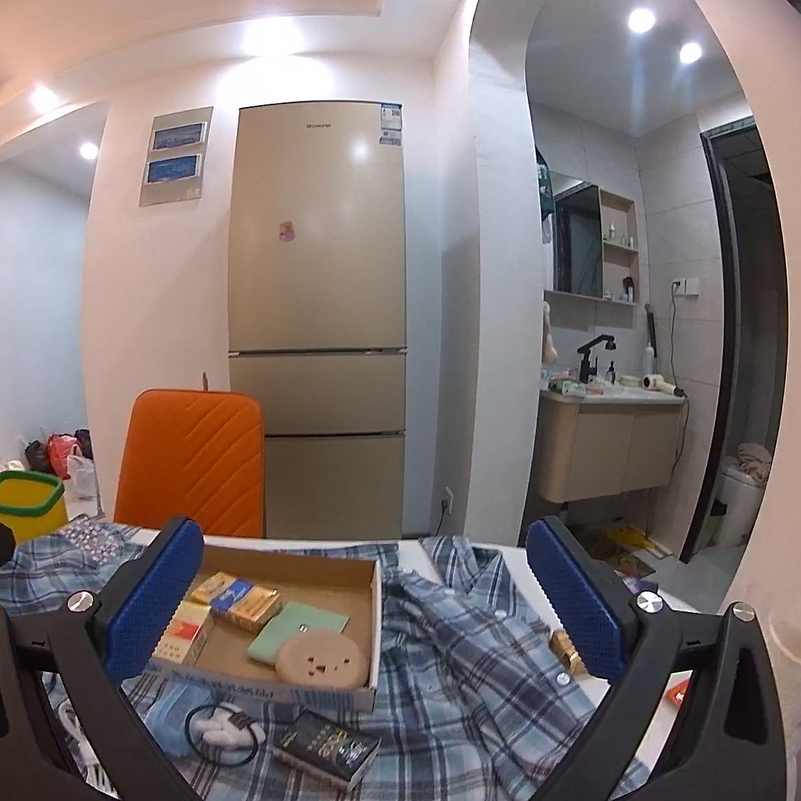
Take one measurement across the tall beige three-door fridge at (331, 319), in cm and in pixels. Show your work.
True size: about 50.4 cm
Edge pixels: (228, 321), (405, 319)
Size in pixels = sqrt((405 - 228)^2 + (321 - 319)^2) = 177 px
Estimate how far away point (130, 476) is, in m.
0.723
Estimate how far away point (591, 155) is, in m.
1.467
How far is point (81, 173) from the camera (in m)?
2.027
